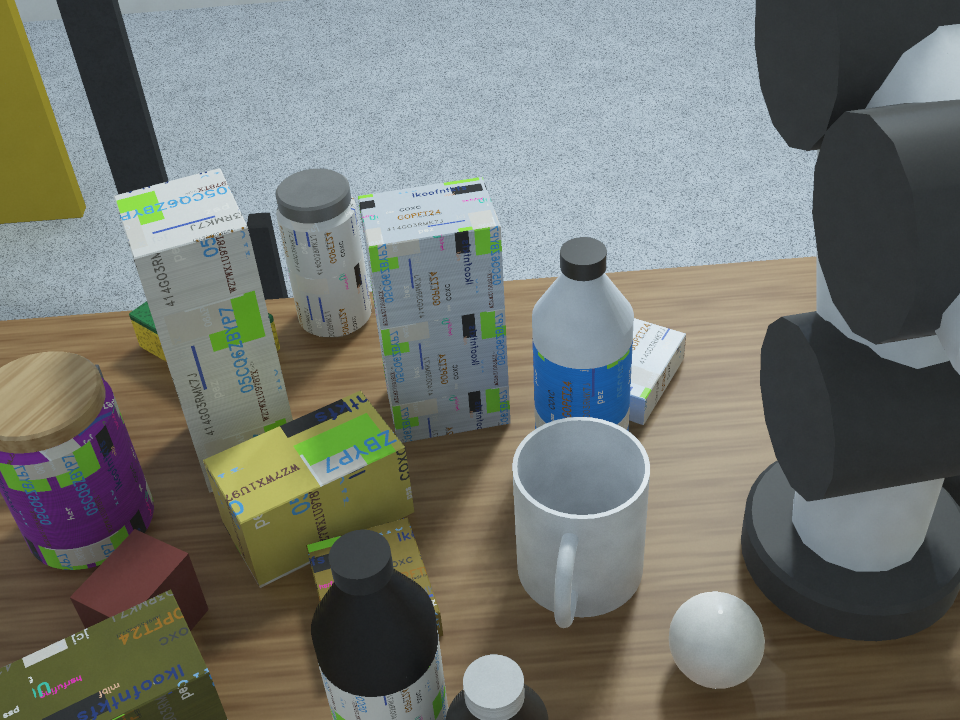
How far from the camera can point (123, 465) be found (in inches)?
29.83

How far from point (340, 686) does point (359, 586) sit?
0.228 ft

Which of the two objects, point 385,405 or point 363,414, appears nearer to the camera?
point 363,414

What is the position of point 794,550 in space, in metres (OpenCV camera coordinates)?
(0.200, 0.121, 0.721)

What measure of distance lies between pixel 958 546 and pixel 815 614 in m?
0.10

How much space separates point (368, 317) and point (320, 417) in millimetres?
189

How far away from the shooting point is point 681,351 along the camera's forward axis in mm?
895

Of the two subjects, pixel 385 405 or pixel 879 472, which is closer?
pixel 879 472

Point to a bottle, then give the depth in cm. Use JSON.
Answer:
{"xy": [582, 341], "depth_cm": 73.9}

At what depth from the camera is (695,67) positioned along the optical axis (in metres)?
3.09

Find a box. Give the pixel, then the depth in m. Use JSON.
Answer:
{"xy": [439, 306], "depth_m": 0.776}

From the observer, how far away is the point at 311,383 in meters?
0.91

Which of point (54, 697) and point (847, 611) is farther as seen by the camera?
point (847, 611)

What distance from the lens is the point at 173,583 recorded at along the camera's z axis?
70.9cm

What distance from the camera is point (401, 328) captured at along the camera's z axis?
2.568 ft

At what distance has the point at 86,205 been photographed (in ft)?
9.01

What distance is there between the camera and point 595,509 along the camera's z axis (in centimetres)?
78.3

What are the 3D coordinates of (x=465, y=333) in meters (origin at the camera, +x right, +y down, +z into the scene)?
(-0.010, -0.019, 0.797)

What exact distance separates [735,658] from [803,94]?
0.32 m
